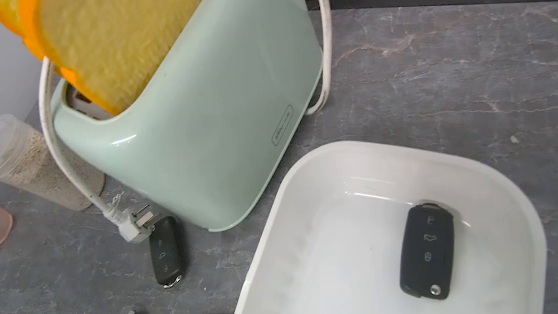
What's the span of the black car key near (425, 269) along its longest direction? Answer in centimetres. Maybe 6.6 centimetres.
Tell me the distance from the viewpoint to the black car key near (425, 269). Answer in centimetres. The depth is 23.3 centimetres.
